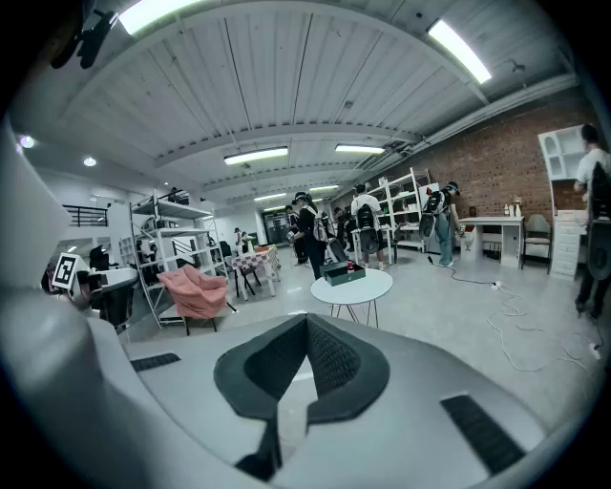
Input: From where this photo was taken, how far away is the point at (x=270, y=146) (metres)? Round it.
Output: Its depth is about 2.8 meters.
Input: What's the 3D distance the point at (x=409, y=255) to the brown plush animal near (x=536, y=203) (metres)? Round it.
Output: I can't find the brown plush animal in this picture.
